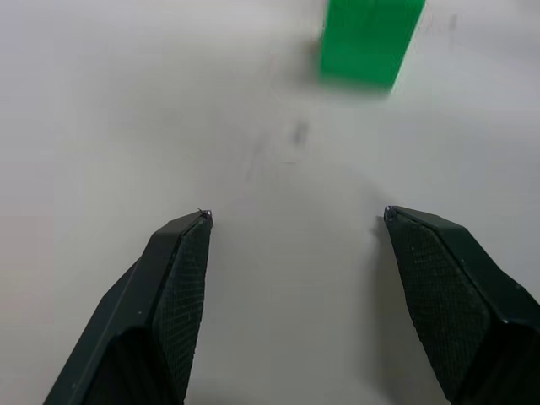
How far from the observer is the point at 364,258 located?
0.10 meters

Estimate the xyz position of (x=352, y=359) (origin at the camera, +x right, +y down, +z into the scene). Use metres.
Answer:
(0.020, 0.038, 0.080)

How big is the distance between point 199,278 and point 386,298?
0.05 metres

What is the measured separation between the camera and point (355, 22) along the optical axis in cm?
11.2

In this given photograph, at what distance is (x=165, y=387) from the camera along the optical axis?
0.206ft

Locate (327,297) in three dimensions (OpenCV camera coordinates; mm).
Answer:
(15, 25, 89)

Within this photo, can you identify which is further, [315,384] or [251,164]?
[251,164]

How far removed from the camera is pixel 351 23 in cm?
11.2

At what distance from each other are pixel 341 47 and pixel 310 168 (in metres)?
0.05

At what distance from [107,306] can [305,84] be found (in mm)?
106

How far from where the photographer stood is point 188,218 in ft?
0.32

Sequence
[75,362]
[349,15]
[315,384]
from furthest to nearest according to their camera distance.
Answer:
[349,15]
[315,384]
[75,362]

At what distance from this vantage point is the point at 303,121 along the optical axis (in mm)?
122

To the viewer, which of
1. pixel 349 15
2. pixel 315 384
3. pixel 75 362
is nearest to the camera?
pixel 75 362

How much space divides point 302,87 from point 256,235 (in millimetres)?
66

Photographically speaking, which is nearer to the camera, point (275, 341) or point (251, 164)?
point (275, 341)

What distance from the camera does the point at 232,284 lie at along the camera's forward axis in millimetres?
89

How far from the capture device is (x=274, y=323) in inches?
3.34

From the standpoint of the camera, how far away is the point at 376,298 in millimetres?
88

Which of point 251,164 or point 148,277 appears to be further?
point 251,164

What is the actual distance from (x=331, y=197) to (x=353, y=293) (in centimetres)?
3.1

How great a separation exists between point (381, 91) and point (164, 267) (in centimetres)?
10.5

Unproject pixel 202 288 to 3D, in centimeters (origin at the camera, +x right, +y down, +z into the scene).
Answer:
(-1.8, 2.2, 8.7)
